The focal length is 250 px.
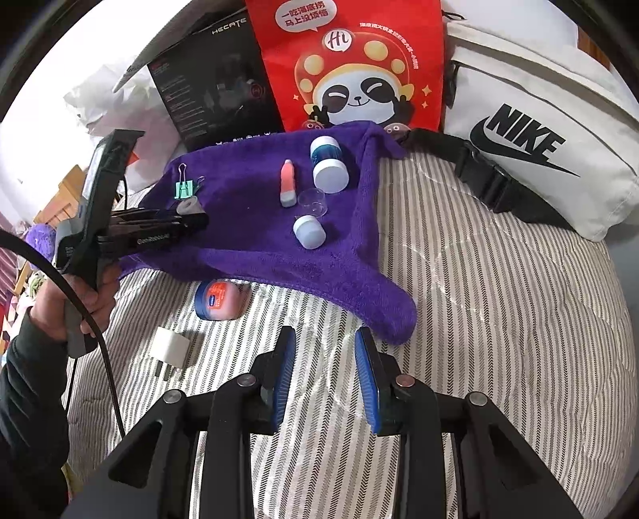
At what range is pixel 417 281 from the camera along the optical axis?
0.184 m

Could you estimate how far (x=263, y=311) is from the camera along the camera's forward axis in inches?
7.58

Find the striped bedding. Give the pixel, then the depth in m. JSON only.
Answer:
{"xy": [479, 319], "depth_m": 0.156}

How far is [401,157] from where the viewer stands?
0.888 feet

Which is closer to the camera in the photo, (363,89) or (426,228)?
(426,228)

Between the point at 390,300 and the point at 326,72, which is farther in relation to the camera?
the point at 326,72

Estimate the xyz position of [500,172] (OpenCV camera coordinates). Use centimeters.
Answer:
(17.3, -9.7, 18.1)

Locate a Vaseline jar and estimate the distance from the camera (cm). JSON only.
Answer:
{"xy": [217, 300], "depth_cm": 18.6}

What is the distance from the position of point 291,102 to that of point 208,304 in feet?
0.916

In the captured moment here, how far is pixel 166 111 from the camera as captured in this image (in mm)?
306

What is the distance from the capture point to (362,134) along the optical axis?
0.260m

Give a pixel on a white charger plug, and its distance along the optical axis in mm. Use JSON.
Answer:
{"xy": [169, 347], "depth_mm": 163}

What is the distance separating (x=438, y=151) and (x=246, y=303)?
287mm

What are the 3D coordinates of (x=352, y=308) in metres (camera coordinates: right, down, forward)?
(0.019, 0.027, 0.174)

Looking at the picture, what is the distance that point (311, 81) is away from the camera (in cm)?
24.6

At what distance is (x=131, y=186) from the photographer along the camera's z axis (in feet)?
1.237

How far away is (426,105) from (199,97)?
343 mm

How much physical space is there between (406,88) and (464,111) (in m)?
0.078

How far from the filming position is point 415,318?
150 mm

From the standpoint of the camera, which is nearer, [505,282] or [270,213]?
[505,282]
